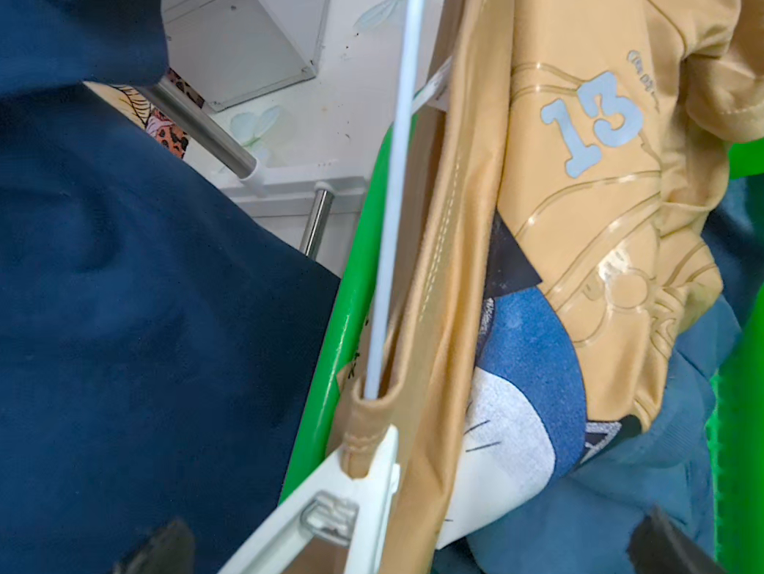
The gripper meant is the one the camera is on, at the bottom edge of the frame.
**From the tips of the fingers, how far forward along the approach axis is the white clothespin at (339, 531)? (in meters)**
0.023 m.

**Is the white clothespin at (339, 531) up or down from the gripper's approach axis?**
Down.

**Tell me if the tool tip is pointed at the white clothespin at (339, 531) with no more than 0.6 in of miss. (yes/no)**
No.

